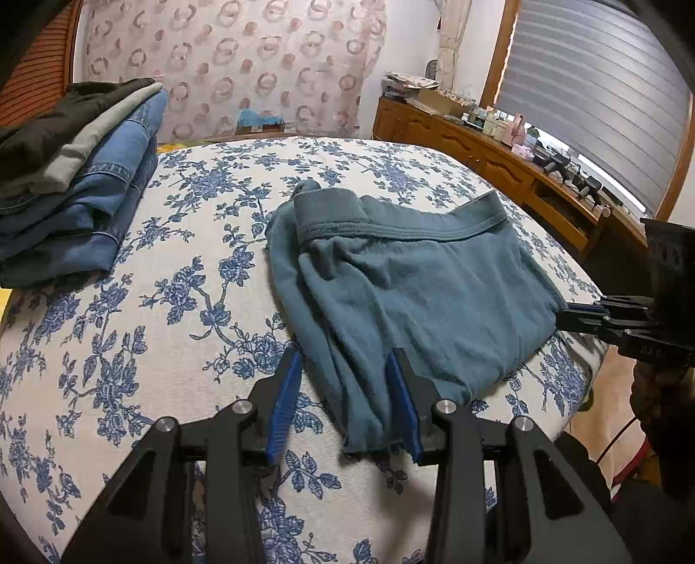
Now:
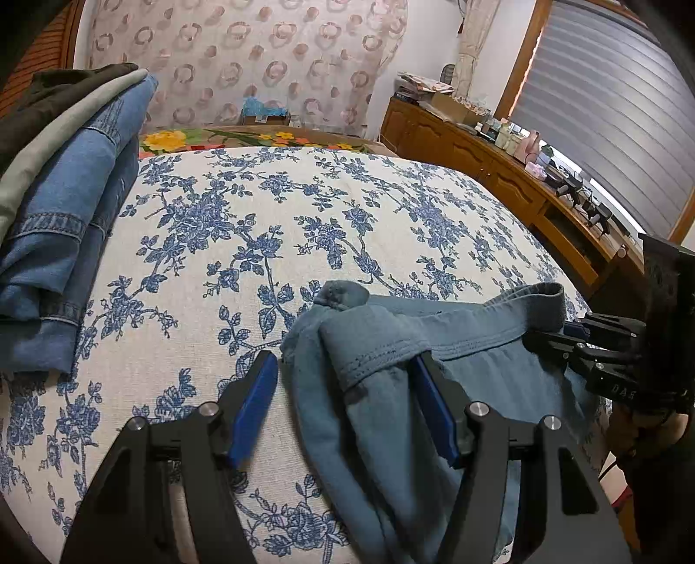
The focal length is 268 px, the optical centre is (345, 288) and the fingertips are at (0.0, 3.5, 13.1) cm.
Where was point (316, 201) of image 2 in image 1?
[297, 168]
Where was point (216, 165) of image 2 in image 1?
[220, 153]
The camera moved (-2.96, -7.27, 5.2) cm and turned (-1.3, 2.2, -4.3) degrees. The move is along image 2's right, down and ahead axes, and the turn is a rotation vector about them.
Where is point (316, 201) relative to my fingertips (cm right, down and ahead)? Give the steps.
In image 1: (297, 168)
Lens distortion: too large to triangulate
Estimated depth: about 22.7 cm
Right of the camera: about -2.6 cm
Down from the camera: about -7.7 cm
From the fingertips = (right, down, depth) - fingertips = (-2.6, -7.7, 22.7) - (0.0, 3.5, 13.1) = (-2.6, -11.2, 9.6) cm
Would closing now pinch that exact spot? no
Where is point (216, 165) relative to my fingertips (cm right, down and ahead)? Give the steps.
In image 1: (220, 153)
Lens distortion: too large to triangulate
Estimated depth: about 23.4 cm
Right of the camera: about -13.5 cm
Down from the camera: about -12.8 cm
From the fingertips = (right, down, depth) - fingertips = (-13.5, -12.8, 23.4) - (0.0, 3.5, 13.1) = (-13.5, -16.3, 10.3) cm
Would closing now pinch that exact spot? no
